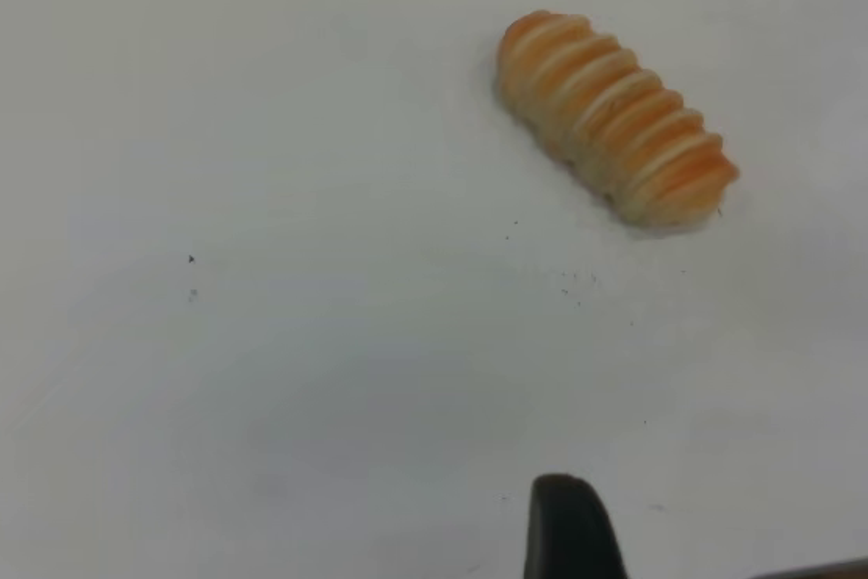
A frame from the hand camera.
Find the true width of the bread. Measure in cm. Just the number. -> 6.0
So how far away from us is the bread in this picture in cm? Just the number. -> 47.7
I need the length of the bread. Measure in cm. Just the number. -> 14.5
